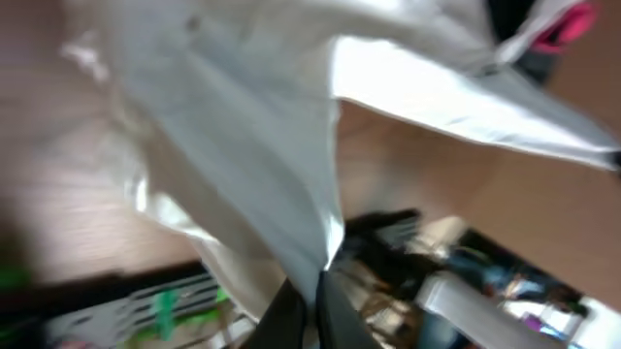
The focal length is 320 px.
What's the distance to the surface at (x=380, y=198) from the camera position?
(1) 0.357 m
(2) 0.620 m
(2) 0.620 m
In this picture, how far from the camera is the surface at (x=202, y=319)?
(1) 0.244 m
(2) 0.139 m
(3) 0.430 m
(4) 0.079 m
(3) 0.430 m
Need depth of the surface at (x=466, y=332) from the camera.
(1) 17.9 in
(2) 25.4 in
(1) 17.9 in
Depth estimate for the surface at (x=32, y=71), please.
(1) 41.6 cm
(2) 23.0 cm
(2) 23.0 cm
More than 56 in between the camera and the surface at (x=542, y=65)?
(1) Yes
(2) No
(2) No
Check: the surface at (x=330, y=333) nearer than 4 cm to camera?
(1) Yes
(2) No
(2) No
